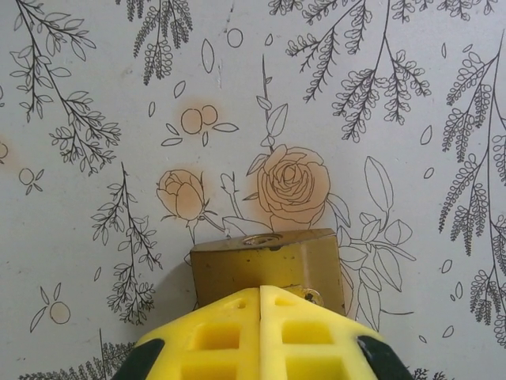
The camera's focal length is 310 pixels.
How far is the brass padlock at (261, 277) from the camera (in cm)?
9.6
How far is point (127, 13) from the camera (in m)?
0.106
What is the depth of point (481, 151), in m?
0.107
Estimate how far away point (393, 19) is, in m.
0.105
